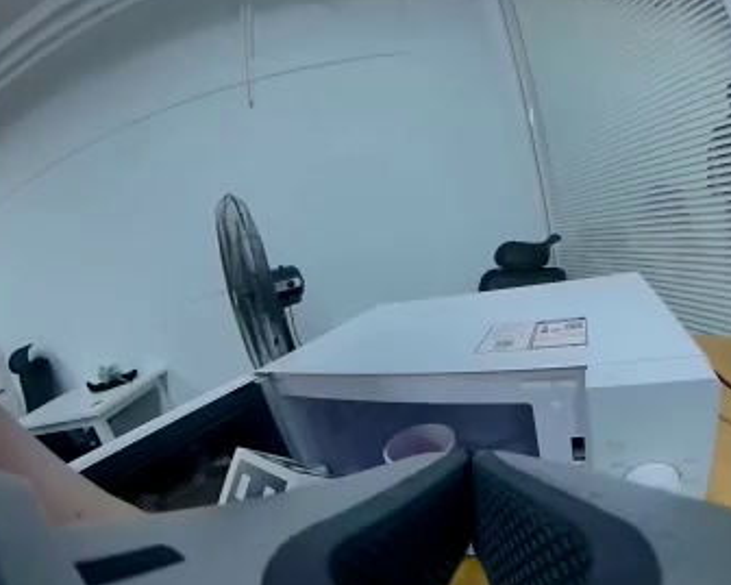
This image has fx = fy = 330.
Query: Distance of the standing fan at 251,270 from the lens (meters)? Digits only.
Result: 1.41
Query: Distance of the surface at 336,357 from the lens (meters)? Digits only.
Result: 0.36
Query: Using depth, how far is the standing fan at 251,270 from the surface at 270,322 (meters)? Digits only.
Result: 0.23
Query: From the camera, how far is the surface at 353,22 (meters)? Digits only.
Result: 1.64
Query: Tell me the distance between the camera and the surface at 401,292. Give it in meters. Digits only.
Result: 1.78
